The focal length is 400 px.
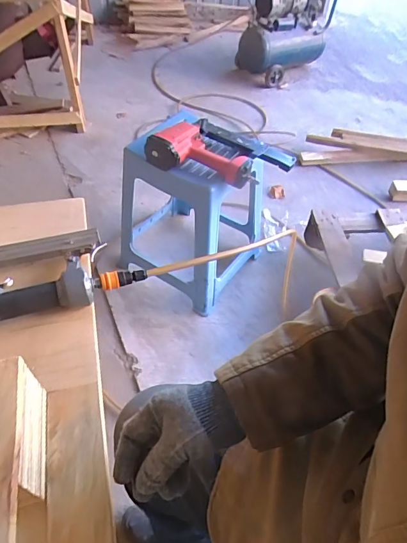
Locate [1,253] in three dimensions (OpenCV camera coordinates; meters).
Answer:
(-0.299, -0.027, 0.594)

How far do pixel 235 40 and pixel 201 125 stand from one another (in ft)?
4.544

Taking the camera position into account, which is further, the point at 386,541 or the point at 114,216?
the point at 114,216

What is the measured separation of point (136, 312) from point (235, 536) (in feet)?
2.801

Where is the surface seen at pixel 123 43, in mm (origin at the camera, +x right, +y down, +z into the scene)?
(-382, -1086, 1908)

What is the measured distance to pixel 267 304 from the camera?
1.311 m

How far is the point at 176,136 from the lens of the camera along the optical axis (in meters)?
0.971

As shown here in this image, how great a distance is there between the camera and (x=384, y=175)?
1641 millimetres

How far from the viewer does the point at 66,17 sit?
53.76 inches

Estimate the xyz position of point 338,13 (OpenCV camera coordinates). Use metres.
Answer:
(0.769, -1.466, 2.275)

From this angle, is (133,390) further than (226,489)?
Yes

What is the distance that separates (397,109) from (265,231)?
1159 millimetres

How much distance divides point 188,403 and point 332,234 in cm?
100.5

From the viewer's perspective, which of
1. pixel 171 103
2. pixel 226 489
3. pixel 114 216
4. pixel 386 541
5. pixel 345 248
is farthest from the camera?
pixel 171 103

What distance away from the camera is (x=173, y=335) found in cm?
121.3

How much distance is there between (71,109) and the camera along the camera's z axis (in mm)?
1618

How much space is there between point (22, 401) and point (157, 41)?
196.3 centimetres

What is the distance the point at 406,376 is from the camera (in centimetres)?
22.9

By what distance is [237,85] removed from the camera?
6.041 feet

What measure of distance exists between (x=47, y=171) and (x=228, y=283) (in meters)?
0.850

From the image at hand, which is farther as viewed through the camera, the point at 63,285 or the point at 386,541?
the point at 63,285

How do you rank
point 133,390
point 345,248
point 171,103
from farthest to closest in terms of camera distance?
point 171,103, point 345,248, point 133,390

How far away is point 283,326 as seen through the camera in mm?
429
